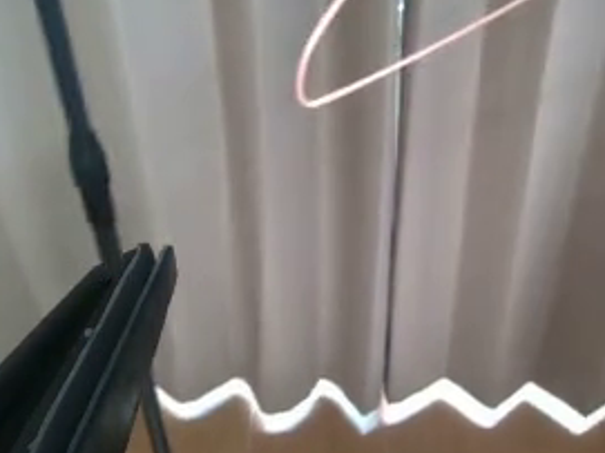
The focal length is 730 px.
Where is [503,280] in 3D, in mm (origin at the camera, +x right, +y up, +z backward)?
(344, -91, -1212)

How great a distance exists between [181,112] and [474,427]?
0.83 meters

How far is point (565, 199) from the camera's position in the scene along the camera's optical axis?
3.697ft

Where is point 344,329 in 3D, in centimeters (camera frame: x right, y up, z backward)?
(7.9, -18.7, -130.7)

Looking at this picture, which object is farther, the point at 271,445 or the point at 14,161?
the point at 271,445

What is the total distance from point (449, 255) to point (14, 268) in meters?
0.74

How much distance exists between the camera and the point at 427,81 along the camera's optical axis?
996 millimetres

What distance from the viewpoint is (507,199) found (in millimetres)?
1121

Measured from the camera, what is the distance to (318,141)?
3.591 ft

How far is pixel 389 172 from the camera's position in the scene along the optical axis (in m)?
1.06

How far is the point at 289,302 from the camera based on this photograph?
4.130 feet

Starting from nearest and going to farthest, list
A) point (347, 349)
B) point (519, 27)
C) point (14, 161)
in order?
point (519, 27) → point (14, 161) → point (347, 349)

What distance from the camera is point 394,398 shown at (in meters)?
1.40

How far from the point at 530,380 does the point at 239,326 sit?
0.59 meters

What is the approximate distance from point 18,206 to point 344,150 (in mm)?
510

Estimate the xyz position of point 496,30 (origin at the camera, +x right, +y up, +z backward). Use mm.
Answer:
(260, 261, -971)

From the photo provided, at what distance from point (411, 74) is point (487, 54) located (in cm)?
11.4

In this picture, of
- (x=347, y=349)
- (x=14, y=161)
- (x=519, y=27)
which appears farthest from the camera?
(x=347, y=349)

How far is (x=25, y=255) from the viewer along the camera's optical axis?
123.6 centimetres

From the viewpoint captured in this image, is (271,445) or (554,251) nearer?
(554,251)

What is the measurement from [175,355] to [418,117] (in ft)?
2.17

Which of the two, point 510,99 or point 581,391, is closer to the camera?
point 510,99

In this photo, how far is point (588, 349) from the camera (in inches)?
51.45
